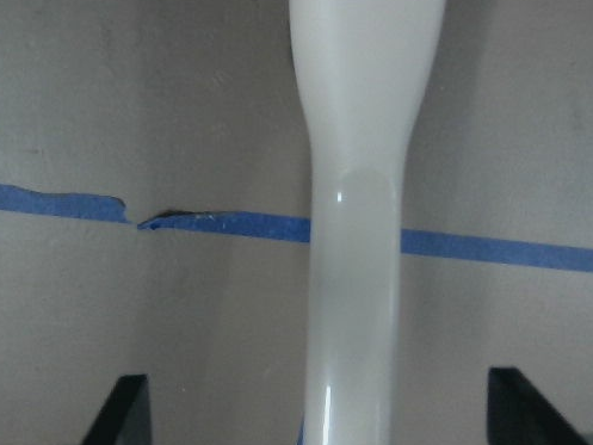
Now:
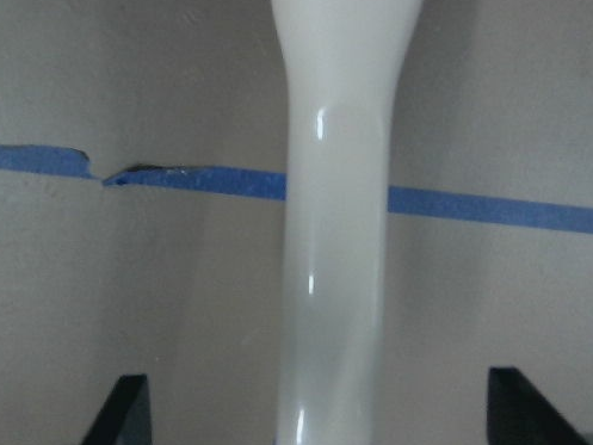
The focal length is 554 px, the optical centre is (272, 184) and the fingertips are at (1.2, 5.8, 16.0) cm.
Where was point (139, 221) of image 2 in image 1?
[169, 261]
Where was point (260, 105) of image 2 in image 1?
[281, 156]
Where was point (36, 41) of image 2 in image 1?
[80, 101]
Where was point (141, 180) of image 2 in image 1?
[172, 224]
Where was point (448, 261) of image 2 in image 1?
[455, 298]
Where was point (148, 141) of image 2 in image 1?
[179, 189]
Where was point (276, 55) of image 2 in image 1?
[297, 115]
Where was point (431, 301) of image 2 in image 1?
[440, 335]
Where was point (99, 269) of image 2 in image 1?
[131, 306]
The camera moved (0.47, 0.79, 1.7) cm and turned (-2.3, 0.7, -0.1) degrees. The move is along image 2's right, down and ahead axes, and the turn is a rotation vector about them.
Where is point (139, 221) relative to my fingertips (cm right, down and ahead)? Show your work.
Same point in image 1: (169, 261)
Lens distortion: small
With the camera's turn undone = (169, 261) rotated by (2.3, -0.7, 0.1) degrees = (162, 238)
Shift in x = 162 − 139 = 23 px
Pixels from centre = 162 − 272 = -110 px
Depth = (focal length × move right − pixels from centre × move ahead) ÷ shift = (554 × 0.47 − (-110) × 1.7) ÷ 23 = (260.38 − (-187)) ÷ 23 = 447.38 ÷ 23 = 19.5 cm
Right of the camera = (x − centre x) × depth ÷ focal length = (139 − 272) × 19.5 ÷ 554 = -4.7 cm
Down from the camera = (y − centre y) × depth ÷ focal length = (221 − 184) × 19.5 ÷ 554 = 1.3 cm
From the fingertips = (right, down, depth) − fingertips = (-4.7, 1.3, 19.5) − (1.2, 5.8, 16.0) = (-5.9, -4.5, 3.5) cm
If I closed now, would that point be between the fingertips? no
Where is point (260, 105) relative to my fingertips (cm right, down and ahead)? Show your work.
Same point in image 1: (281, 156)
Lens distortion: small
With the camera's turn undone = (281, 156) rotated by (2.3, -0.7, 0.1) degrees = (274, 134)
Shift in y = 134 − 105 = 29 px
Pixels from centre = 134 − 184 = -50 px
Depth = (focal length × move down − pixels from centre × move ahead) ÷ shift = (554 × 0.79 − (-50) × 1.7) ÷ 29 = (437.66 − (-85)) ÷ 29 = 522.66 ÷ 29 = 18.0 cm
Right of the camera = (x − centre x) × depth ÷ focal length = (260 − 272) × 18.0 ÷ 554 = -0.4 cm
Down from the camera = (y − centre y) × depth ÷ focal length = (105 − 184) × 18.0 ÷ 554 = -2.6 cm
From the fingertips = (right, down, depth) − fingertips = (-0.4, -2.6, 18.0) − (1.2, 5.8, 16.0) = (-1.6, -8.4, 2.0) cm
If I closed now, would that point be between the fingertips? no
